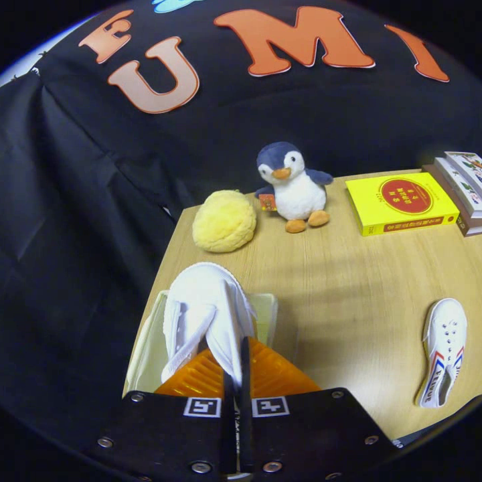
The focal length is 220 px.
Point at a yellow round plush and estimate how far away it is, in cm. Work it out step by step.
Pixel: (224, 220)
Edges: (193, 221), (256, 221)
Apparent size = 256 - 193 = 63 px
True size ≈ 14.1 cm
Depth = focal length · true size / apparent size = 220 · 14.1 / 63 = 49.2 cm
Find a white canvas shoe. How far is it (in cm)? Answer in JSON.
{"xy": [205, 314], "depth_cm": 13.5}
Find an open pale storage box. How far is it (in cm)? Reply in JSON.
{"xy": [145, 349], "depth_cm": 26.6}
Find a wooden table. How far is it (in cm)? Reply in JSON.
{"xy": [356, 294], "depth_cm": 34.8}
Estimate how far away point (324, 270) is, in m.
0.407
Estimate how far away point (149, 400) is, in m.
0.061
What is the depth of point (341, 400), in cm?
5.7
